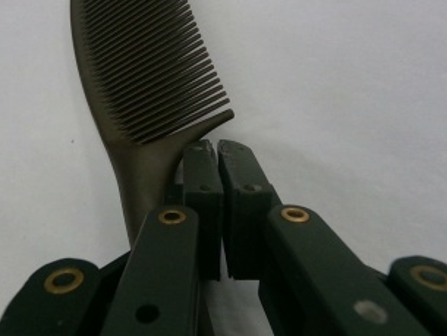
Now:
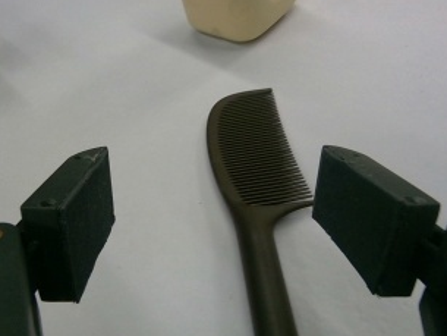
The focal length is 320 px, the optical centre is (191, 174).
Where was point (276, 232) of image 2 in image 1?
[178, 176]
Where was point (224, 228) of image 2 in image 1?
[106, 180]
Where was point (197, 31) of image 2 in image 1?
out of view
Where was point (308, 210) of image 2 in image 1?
[226, 139]
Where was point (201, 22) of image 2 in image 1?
out of view
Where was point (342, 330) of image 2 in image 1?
hidden
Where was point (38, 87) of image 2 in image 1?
out of view
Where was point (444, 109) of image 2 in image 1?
out of view
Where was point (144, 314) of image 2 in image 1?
hidden
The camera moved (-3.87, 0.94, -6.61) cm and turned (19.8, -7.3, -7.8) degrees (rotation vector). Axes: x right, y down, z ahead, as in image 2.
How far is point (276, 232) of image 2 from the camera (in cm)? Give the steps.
Same point in image 1: (178, 176)
Lens distortion: small
With the camera's turn undone = (178, 176) rotated by (-19.8, 7.3, 7.8) degrees = (212, 292)
Shift in x = 212 − 276 = -64 px
Pixels from centre = 212 − 191 = 21 px
Depth = (focal length × move right − pixels from centre × move ahead) ÷ shift = (320 × (-3.87) − 21 × (-6.61)) ÷ (-64) = (-1238.4 − (-138.81)) ÷ (-64) = -1099.59 ÷ (-64) = 17.2 cm
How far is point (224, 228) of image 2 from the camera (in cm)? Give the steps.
Same point in image 1: (106, 180)
Lens distortion: small
With the camera's turn undone = (106, 180) rotated by (-19.8, 7.3, 7.8) degrees = (137, 284)
Shift in x = 137 − 224 = -87 px
Pixels from centre = 137 − 191 = -54 px
Depth = (focal length × move right − pixels from centre × move ahead) ÷ shift = (320 × (-3.87) − (-54) × (-6.61)) ÷ (-87) = (-1238.4 − 356.94) ÷ (-87) = -1595.34 ÷ (-87) = 18.3 cm
